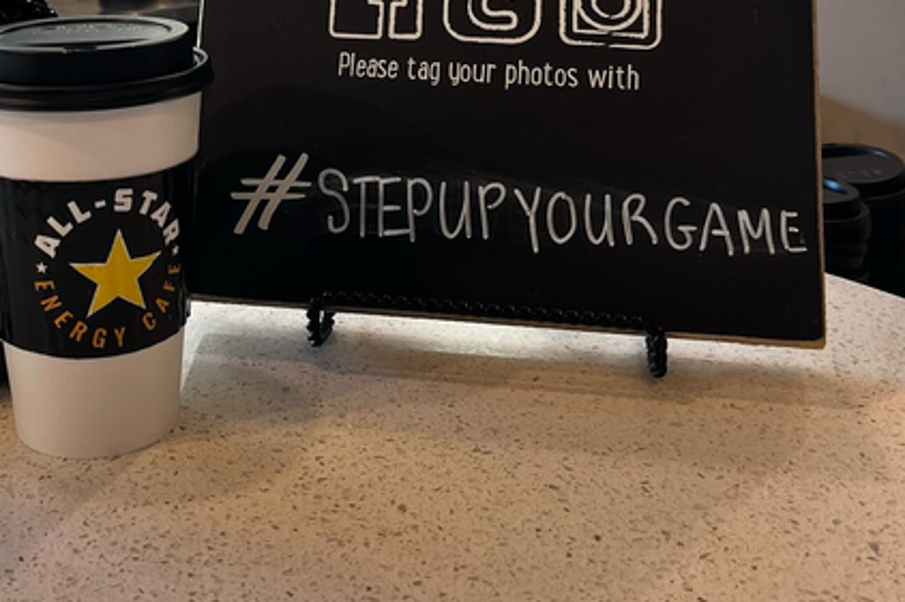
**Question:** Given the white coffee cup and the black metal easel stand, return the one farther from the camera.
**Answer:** black metal easel stand

